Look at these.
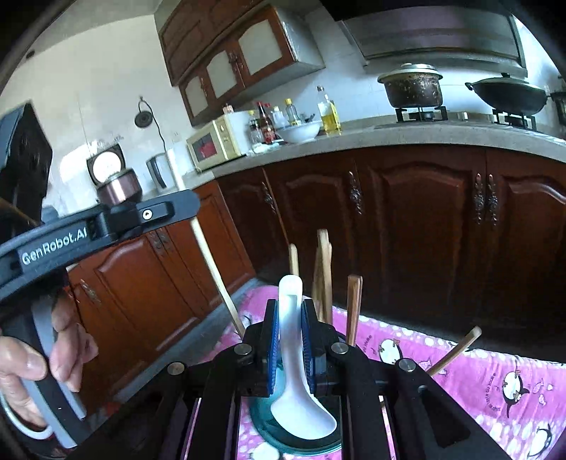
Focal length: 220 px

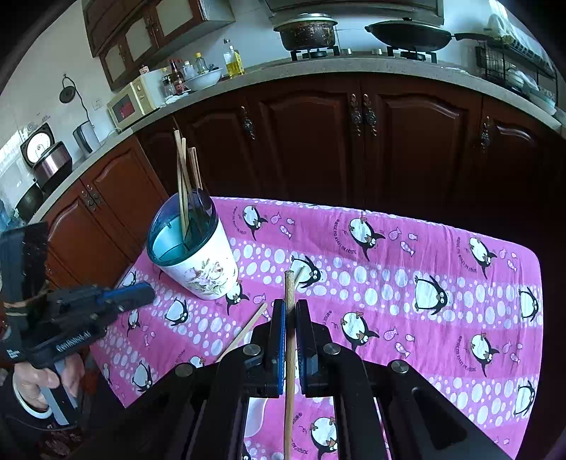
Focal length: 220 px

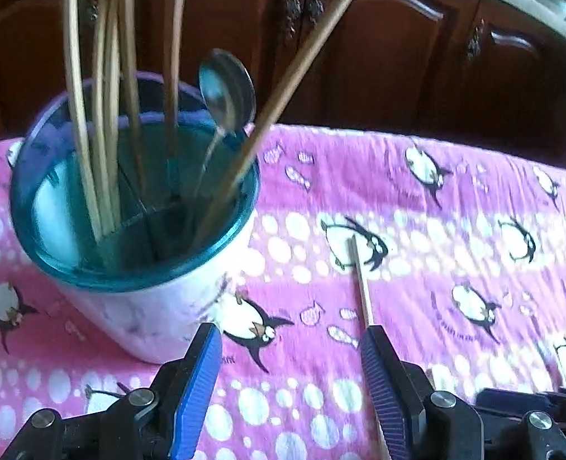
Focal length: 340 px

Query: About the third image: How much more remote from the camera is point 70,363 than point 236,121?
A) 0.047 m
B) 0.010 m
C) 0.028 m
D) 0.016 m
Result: C
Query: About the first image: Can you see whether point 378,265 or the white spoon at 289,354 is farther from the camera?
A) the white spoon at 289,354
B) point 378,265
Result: B
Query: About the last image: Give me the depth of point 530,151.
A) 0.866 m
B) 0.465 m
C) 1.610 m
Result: A
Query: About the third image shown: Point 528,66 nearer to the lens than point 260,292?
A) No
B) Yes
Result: A
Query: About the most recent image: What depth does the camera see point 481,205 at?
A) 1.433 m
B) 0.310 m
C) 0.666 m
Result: B
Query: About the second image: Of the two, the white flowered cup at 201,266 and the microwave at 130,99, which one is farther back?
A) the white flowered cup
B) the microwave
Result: B
